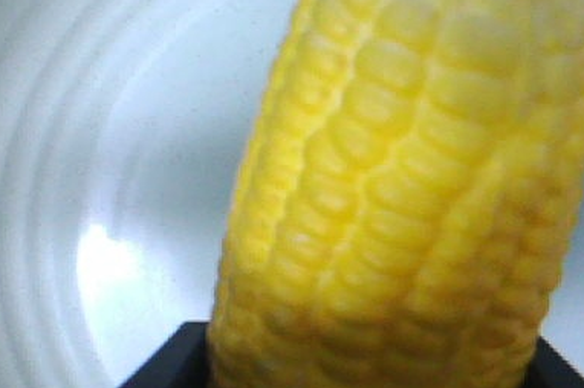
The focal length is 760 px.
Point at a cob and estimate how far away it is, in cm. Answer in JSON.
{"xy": [408, 191], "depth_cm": 8.2}
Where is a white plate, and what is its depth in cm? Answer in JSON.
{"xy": [86, 107], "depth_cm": 16.9}
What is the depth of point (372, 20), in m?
0.080
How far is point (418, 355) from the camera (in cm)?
8.9
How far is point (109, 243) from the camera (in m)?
0.179
